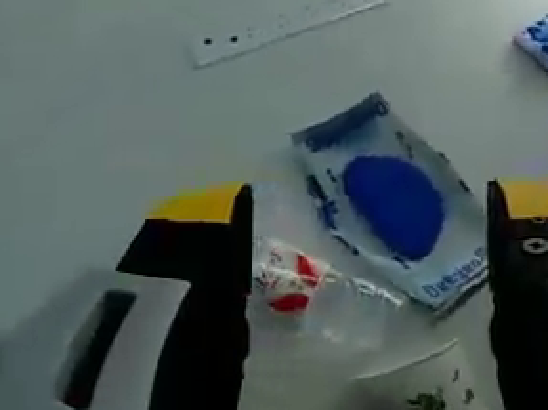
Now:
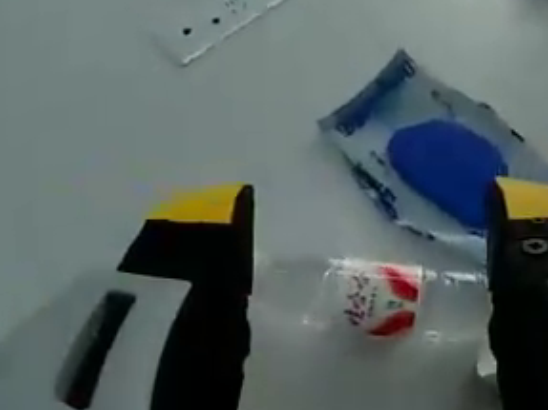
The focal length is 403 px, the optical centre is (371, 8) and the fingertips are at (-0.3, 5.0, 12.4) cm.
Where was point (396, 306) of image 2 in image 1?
[296, 286]
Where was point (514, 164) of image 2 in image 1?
[452, 212]
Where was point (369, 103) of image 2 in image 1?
[340, 130]
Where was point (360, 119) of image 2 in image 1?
[328, 141]
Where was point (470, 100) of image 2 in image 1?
[429, 147]
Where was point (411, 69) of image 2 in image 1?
[383, 110]
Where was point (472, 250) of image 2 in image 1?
[391, 273]
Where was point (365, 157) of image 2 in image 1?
[321, 172]
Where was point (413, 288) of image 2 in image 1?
[314, 277]
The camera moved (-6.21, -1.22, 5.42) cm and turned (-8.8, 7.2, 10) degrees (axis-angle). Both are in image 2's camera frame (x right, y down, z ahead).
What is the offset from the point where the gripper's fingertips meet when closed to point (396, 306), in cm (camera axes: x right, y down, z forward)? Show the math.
Same point in image 1: (296, 286)
Lens distortion: too large to triangulate
Depth ≈ 18.6 cm
Right of the camera ≈ 1.5 cm
Down from the camera ≈ 17.2 cm
Offset = (right, down, depth) − fingertips = (1.5, 17.2, 18.6) − (-0.3, 5.0, 12.4) = (1.8, 12.2, 6.2) cm
Between the fingers? no
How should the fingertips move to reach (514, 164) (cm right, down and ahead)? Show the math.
Same point in image 1: (452, 212)
Lens distortion: large, but it mostly cancels out here
Corrected for the turn = (452, 212) rotated by (8.8, -7.2, -10) degrees = (423, 125)
Parallax in x = 423 − 514 = -91 px
Pixels from centre = 423 − 371 = 52 px
Depth = (focal length × move right − pixels from centre × move ahead) / parallax = (403 × (-6.21) − 52 × 5.42) / (-91) = (-2502.63 − 281.84) / (-91) = -2784.47 / (-91) = 30.6 cm
Right of the camera ≈ 12.1 cm
Down from the camera ≈ 13.2 cm
Offset = (right, down, depth) − fingertips = (12.1, 13.2, 30.6) − (-0.3, 5.0, 12.4) = (12.4, 8.2, 18.2) cm
Between the fingers? no
